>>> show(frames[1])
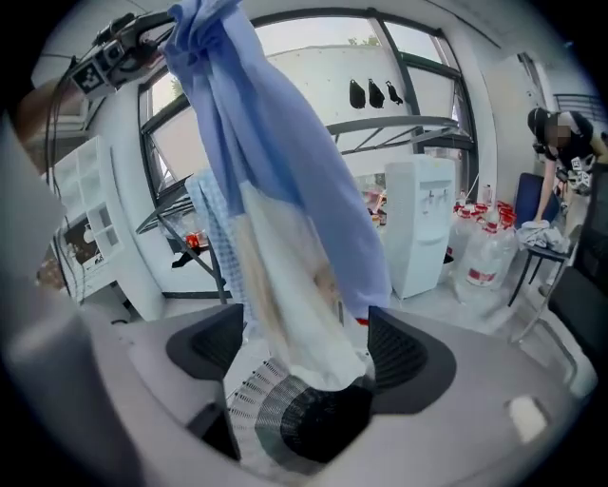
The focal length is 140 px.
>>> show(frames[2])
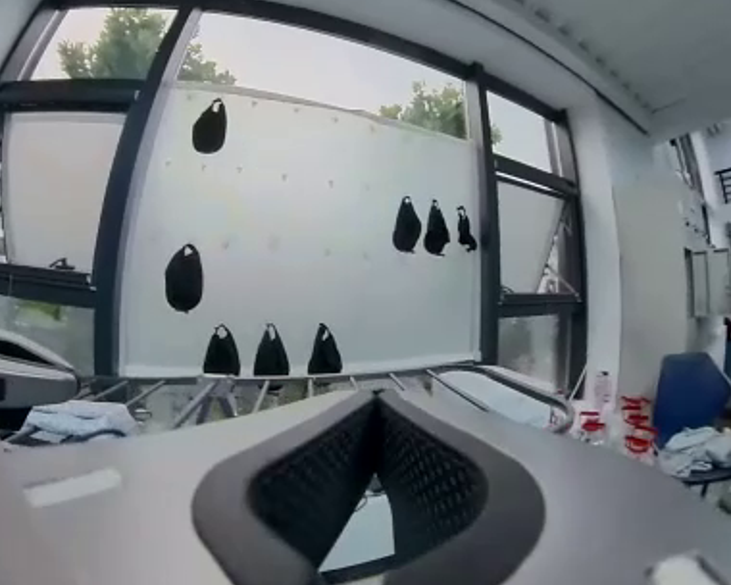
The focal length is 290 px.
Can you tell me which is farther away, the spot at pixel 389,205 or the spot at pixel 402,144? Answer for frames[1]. The spot at pixel 389,205
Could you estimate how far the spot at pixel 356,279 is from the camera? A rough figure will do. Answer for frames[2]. About 127 cm
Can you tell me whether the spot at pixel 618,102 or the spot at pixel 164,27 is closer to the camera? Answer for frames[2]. The spot at pixel 164,27
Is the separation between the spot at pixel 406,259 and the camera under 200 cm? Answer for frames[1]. Yes
